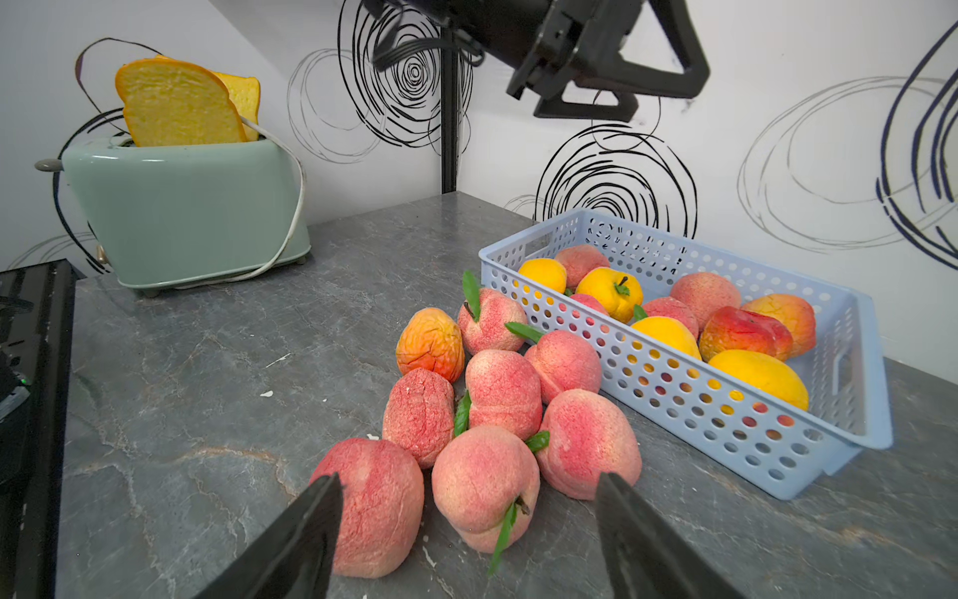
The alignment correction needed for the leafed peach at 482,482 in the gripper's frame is 7 millimeters right and 88 millimeters down.
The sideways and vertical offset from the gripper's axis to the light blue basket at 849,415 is 278 millimeters right and 93 millimeters down.
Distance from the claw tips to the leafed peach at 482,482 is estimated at 111 millimeters.
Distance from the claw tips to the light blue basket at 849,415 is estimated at 318 millimeters.
